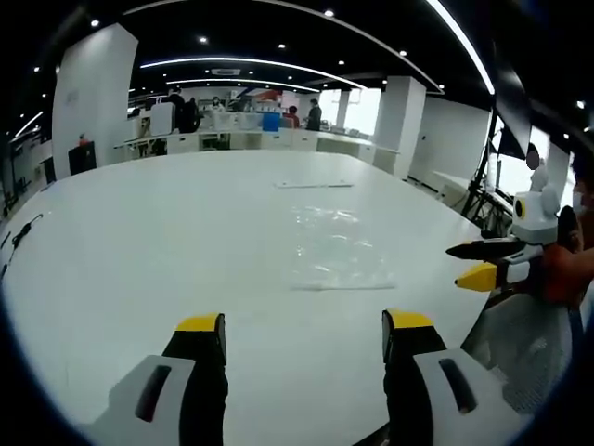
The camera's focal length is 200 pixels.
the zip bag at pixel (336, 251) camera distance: 350 millimetres
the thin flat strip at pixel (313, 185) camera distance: 637 millimetres
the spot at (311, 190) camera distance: 591 millimetres
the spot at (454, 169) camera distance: 3335 millimetres
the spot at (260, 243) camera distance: 338 millimetres
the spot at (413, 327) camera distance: 77 millimetres
